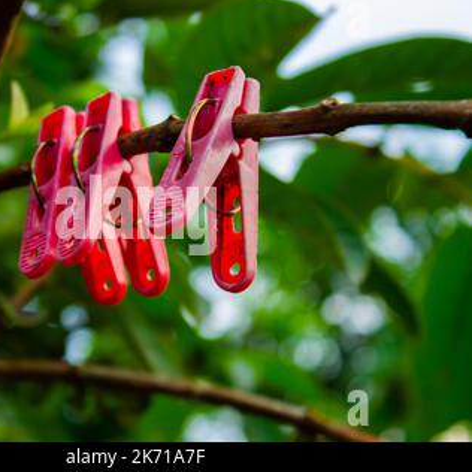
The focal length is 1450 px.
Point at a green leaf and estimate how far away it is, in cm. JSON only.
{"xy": [350, 224], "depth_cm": 65.7}
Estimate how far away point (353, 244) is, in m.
0.652
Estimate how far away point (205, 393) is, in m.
0.699
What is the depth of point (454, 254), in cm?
77.1
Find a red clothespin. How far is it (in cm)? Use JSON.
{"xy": [215, 178], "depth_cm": 46.4}
